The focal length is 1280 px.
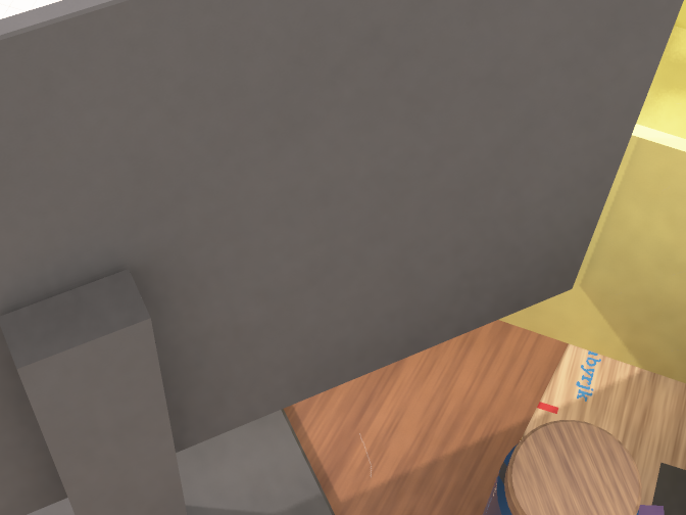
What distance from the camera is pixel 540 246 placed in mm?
689

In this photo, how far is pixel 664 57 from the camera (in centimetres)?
95.4

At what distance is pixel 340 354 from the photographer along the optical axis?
686 millimetres

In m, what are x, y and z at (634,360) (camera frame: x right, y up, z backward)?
(0.186, -0.066, -0.816)

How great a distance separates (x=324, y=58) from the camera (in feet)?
1.533

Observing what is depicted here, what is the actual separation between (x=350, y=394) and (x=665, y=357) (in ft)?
0.652

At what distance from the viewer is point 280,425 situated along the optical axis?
30.71 inches

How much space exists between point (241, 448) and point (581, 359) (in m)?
0.227

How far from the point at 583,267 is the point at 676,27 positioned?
0.305m

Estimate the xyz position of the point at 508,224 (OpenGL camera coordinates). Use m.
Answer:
(0.084, 0.017, -0.649)

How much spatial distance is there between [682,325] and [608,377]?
7.3cm

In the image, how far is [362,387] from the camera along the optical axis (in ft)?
2.646

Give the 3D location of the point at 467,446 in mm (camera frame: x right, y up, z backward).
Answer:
(77, -116, -789)

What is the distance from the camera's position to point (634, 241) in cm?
71.4

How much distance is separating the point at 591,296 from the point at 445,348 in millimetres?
104

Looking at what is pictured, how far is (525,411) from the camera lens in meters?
0.802

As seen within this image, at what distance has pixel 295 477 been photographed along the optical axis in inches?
30.03
